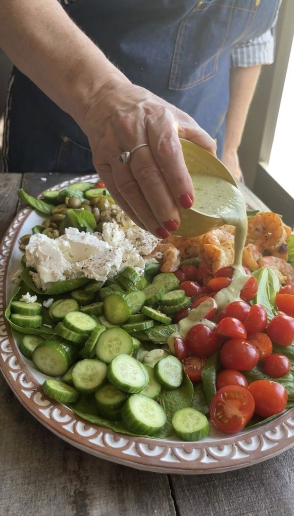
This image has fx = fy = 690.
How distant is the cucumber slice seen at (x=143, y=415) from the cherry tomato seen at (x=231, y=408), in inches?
2.2 in.
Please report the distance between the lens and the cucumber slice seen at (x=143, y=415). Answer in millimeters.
435 mm.
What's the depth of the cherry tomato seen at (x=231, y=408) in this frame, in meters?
0.442 m.
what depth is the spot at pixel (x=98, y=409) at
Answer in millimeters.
448 mm.
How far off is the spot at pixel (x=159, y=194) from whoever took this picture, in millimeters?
436 mm.
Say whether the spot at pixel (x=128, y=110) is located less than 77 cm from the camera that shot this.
Yes.
